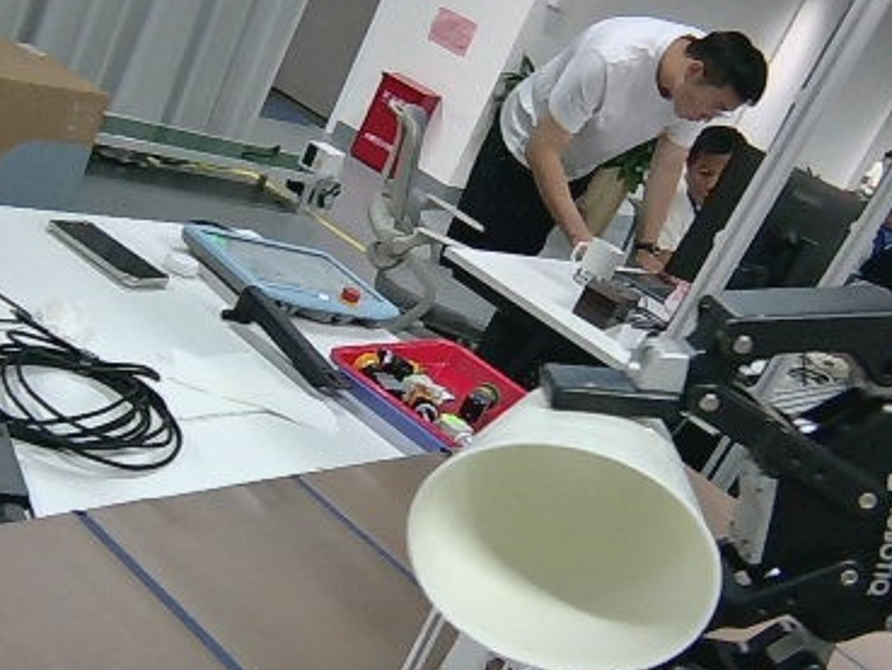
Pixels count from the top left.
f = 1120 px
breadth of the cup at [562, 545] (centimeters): 8
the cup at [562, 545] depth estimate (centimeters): 33
